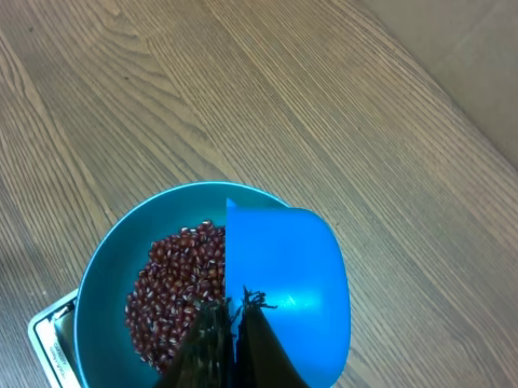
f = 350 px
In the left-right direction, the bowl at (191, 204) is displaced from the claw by 3.7 cm to the left.
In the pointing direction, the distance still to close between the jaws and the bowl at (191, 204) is 15.8 cm.
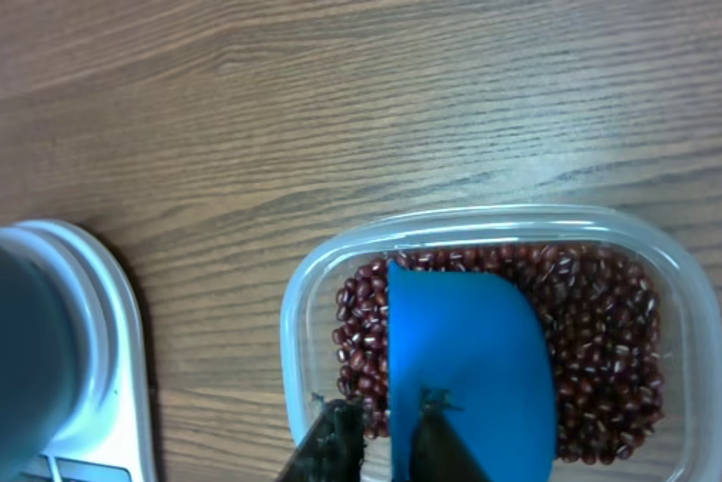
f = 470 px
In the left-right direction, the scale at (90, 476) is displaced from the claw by 20.5 cm to the left.
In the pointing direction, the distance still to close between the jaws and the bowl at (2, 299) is 12.9 cm.
